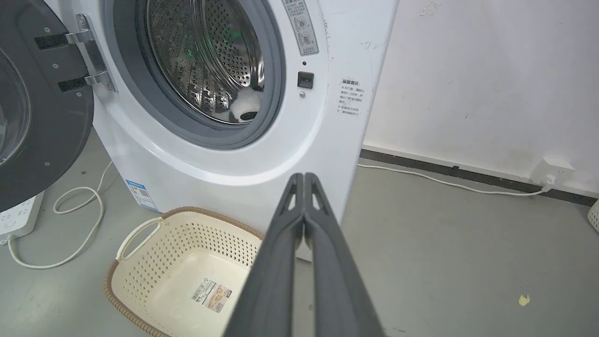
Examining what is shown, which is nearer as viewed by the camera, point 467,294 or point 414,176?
point 467,294

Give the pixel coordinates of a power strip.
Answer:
[18,215]

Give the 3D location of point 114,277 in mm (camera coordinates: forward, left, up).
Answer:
(448, 372, -185)

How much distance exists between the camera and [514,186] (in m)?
0.866

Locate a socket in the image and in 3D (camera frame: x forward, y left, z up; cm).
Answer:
(555, 169), at (80.6, -94.1, 5.8)

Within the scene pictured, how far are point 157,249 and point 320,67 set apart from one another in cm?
54.0

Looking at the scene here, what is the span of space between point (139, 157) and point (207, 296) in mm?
381

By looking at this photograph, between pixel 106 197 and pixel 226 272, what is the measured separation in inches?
21.91

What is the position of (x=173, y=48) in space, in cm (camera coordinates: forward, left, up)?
(53.5, 29.9, 32.3)

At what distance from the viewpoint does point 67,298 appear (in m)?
0.549

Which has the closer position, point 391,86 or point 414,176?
point 391,86

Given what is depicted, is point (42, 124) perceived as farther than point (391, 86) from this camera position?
No

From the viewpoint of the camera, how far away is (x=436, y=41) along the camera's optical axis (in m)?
0.684

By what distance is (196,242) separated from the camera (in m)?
0.610

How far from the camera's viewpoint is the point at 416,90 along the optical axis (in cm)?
77.9

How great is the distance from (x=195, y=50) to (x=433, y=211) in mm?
872

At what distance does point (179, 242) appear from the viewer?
0.593m

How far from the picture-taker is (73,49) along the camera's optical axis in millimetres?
398

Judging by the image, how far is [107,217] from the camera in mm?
735
